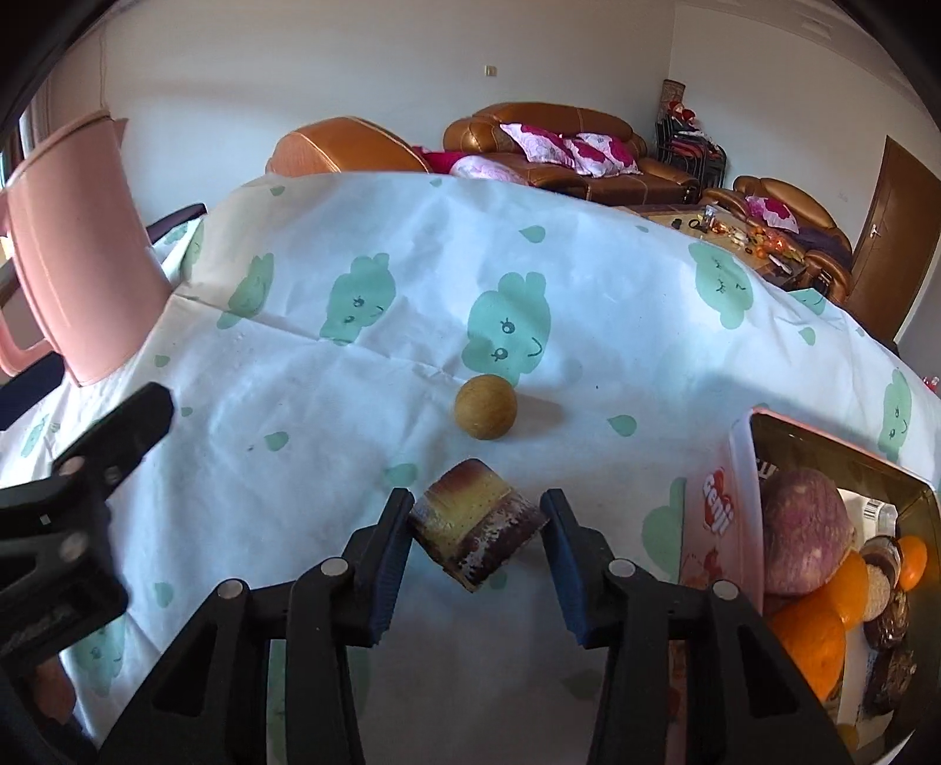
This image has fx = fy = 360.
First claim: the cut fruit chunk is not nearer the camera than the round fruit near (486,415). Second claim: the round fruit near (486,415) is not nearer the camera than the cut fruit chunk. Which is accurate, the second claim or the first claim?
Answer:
the second claim
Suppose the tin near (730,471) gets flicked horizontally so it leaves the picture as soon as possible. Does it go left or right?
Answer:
right
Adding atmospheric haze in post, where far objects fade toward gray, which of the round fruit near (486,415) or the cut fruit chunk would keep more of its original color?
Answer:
the cut fruit chunk
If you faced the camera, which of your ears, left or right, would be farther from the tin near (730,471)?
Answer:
right
